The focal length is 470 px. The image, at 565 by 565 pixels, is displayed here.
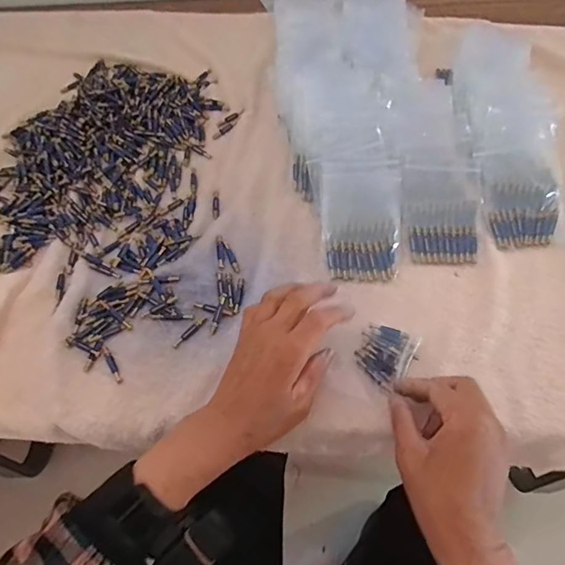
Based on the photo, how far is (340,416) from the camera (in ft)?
1.300

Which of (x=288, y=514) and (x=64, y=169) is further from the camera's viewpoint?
(x=288, y=514)

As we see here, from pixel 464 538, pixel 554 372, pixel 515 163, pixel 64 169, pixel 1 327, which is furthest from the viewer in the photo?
pixel 64 169

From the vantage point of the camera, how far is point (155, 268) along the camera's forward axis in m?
0.477

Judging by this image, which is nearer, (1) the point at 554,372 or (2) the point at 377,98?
(1) the point at 554,372

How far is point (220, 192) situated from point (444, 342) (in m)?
0.287

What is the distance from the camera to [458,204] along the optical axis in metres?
0.485

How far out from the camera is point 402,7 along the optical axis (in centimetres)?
62.7

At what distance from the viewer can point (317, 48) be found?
1.863 ft

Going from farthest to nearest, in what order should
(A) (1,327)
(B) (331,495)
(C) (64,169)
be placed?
(B) (331,495), (C) (64,169), (A) (1,327)

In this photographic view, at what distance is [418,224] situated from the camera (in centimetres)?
47.8

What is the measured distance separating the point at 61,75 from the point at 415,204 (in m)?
0.532

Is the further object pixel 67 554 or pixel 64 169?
pixel 64 169

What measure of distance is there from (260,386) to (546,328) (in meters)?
0.265

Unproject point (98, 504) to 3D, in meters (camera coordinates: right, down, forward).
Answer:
(-0.130, 0.157, 0.332)

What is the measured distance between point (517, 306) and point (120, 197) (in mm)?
425

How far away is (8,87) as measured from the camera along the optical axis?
0.655 metres

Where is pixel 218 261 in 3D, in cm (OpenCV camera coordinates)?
(-6.6, -2.2, 48.2)

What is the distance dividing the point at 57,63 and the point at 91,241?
345mm

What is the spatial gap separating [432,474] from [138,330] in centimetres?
28.4

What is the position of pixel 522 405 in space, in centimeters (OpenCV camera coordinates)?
(19.7, 10.1, 38.7)

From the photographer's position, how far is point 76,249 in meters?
0.497

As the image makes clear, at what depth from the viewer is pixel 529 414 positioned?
15.07 inches
